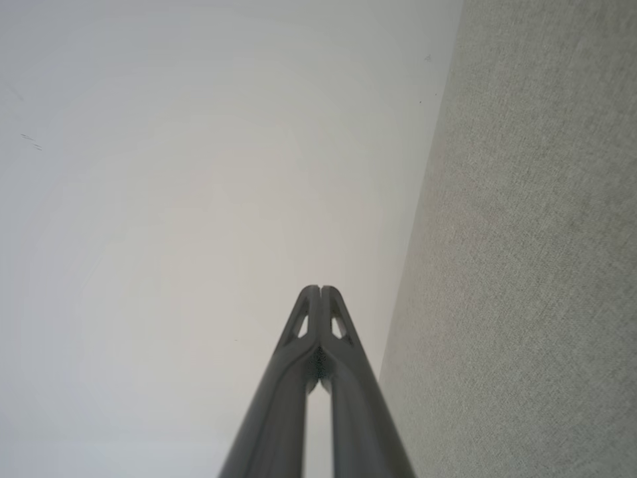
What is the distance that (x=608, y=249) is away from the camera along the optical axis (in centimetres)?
13.5

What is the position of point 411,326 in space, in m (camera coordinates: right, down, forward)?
(0.107, 0.101, 0.381)

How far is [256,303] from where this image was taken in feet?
2.13

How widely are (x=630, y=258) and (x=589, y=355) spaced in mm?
48

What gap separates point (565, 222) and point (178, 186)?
53.4 centimetres

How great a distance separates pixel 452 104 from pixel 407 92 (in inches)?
10.25

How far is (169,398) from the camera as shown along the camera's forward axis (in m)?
0.73

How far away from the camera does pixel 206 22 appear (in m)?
0.48

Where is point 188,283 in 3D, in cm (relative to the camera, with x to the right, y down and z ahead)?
(-24.8, 8.6, 62.3)

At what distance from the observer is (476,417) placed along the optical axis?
0.762 ft

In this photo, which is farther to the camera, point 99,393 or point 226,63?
point 99,393

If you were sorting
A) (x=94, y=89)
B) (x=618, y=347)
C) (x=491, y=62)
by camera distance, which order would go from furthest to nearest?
(x=94, y=89) > (x=491, y=62) > (x=618, y=347)

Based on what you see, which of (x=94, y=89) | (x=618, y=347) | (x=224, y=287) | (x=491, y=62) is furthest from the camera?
(x=224, y=287)

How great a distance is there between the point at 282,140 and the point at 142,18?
257mm

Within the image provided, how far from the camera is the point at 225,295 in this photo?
640 millimetres

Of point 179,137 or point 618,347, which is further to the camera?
point 179,137

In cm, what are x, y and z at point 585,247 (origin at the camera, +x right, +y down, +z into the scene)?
(12.0, 0.4, 14.6)

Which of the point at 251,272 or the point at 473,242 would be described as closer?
the point at 473,242

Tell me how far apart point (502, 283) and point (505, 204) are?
0.162 ft

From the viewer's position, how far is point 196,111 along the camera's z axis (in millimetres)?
516

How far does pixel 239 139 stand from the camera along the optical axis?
1.758 feet

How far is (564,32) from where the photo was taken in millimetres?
159

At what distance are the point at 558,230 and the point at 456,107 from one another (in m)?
0.17
